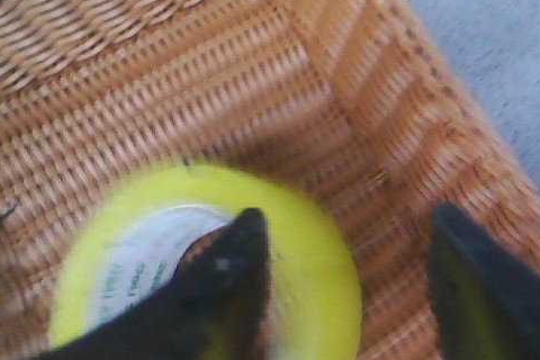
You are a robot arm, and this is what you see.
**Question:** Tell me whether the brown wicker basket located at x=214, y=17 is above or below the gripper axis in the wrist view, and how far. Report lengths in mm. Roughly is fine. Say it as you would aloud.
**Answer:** up by fourteen millimetres

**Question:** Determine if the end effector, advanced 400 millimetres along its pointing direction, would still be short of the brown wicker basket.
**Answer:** no

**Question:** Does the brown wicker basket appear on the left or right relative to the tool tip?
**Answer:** left

